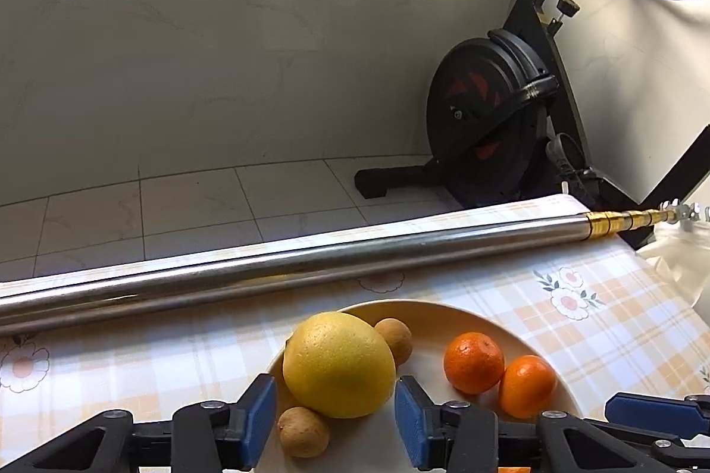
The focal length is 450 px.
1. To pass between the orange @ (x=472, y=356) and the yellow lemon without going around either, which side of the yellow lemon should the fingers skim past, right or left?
right
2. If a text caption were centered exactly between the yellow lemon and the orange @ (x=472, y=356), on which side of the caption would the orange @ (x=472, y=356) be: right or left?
right
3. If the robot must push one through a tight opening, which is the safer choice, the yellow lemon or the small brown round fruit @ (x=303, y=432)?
the small brown round fruit
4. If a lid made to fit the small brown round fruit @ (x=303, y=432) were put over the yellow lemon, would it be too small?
yes
